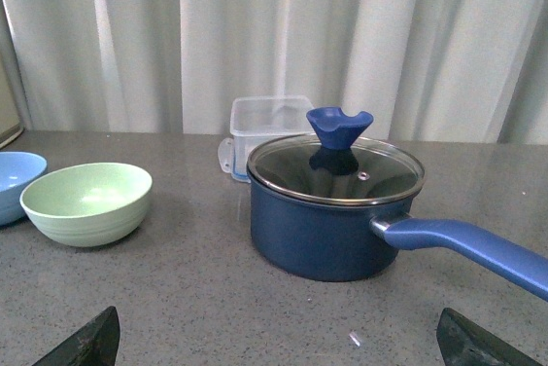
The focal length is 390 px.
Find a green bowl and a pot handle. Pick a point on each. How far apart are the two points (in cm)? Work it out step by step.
Green bowl: at (85, 205), depth ≈ 47.3 cm
Pot handle: at (509, 260), depth ≈ 23.7 cm
Difference across the image ≈ 36.0 cm
Depth difference = 47.3 − 23.7 = 23.6 cm
Straight-line distance = √(difference across the image² + depth difference²) = √(36.0² + 23.6²) = 43.0 cm
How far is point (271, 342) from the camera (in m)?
0.304
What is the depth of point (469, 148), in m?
0.695
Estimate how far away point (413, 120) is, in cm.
72.9
